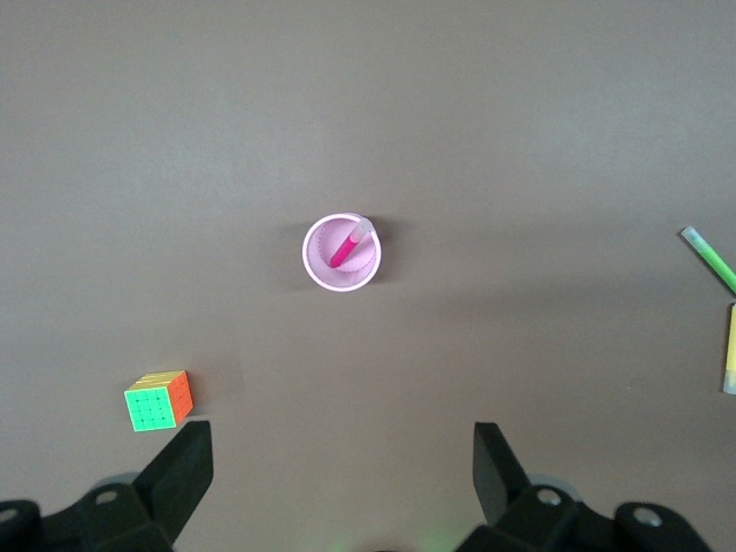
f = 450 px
Distance from the fingertips to the pink marker @ (x=345, y=246): 0.39 meters.
